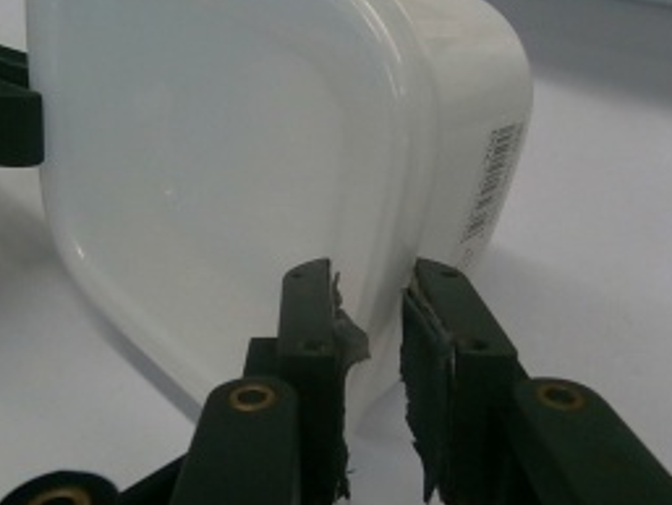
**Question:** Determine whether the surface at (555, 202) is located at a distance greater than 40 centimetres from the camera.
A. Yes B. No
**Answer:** B

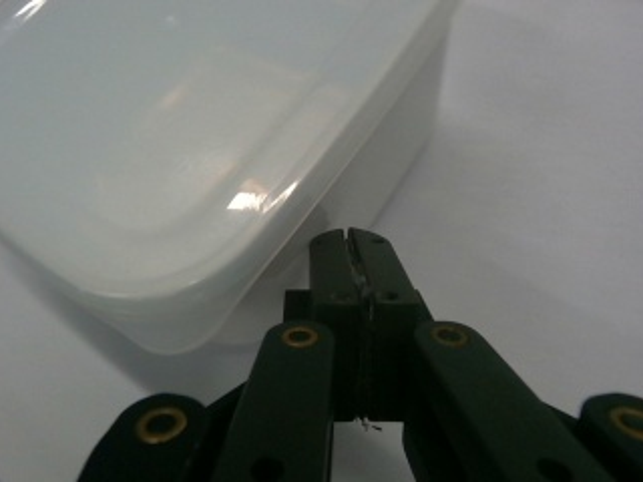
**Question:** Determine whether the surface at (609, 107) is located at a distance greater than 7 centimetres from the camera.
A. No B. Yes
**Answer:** B

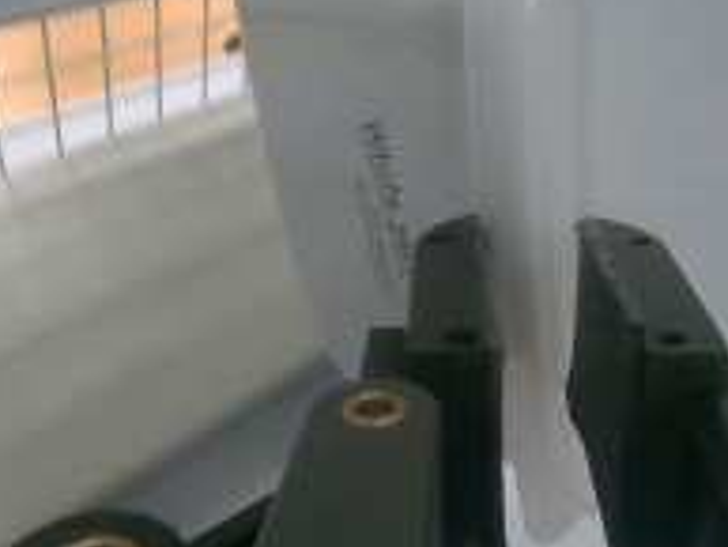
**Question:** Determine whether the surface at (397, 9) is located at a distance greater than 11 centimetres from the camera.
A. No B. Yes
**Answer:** B

